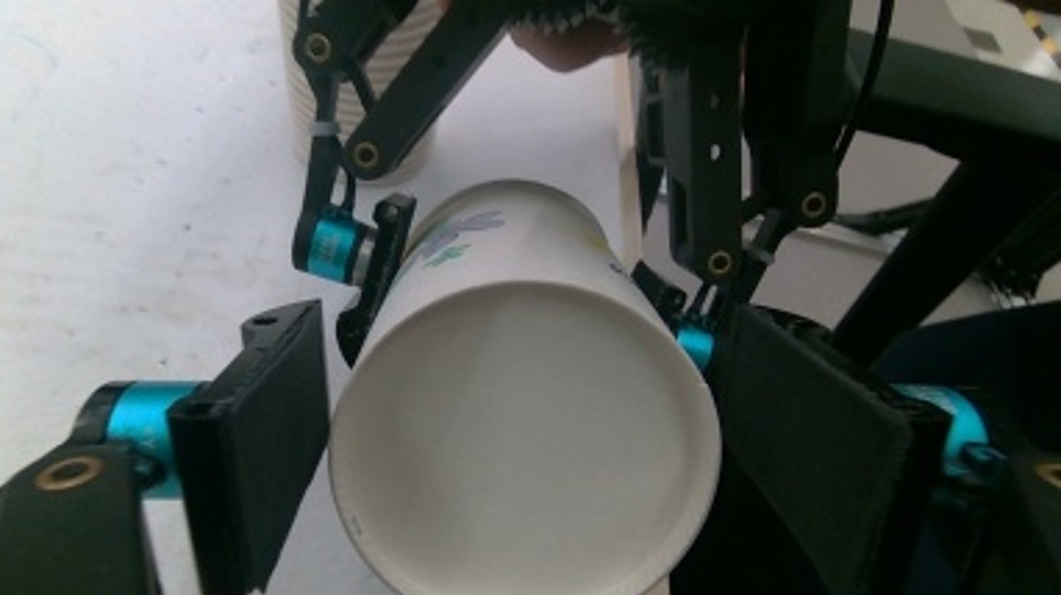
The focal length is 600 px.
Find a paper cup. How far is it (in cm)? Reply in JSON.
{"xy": [523, 451], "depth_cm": 7.8}
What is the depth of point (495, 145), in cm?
32.4
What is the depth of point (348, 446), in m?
0.077
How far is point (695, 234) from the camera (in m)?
0.133
